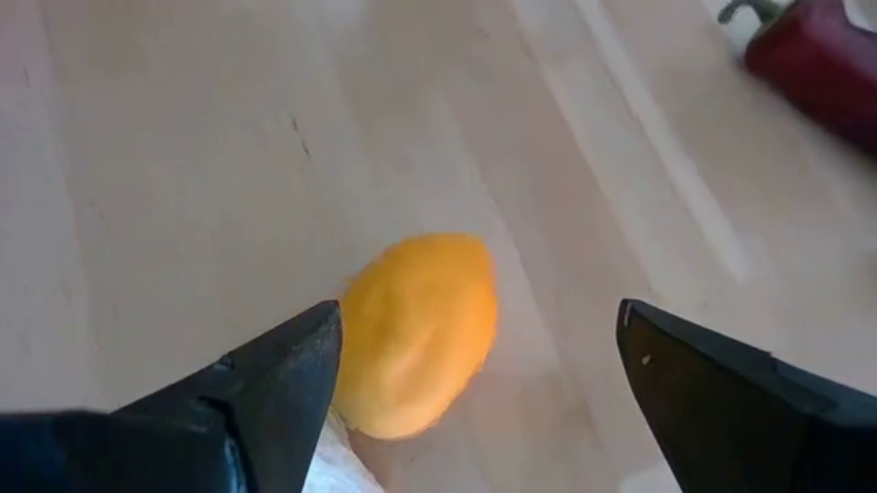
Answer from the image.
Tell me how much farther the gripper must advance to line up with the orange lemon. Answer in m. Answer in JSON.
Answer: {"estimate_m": 0.025}
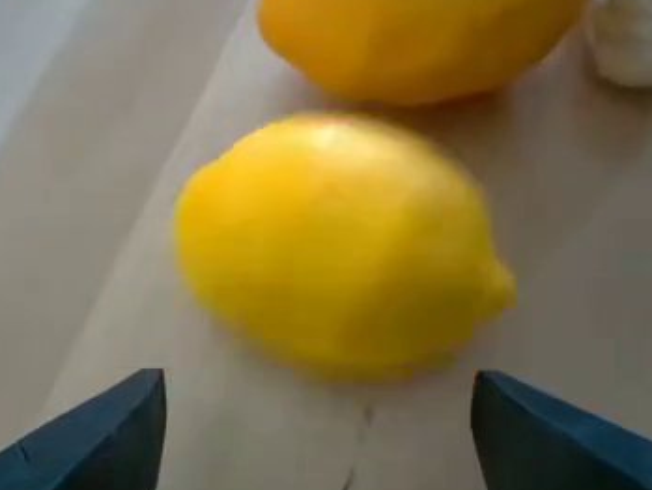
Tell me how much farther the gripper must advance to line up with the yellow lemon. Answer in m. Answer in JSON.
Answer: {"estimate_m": 0.013}
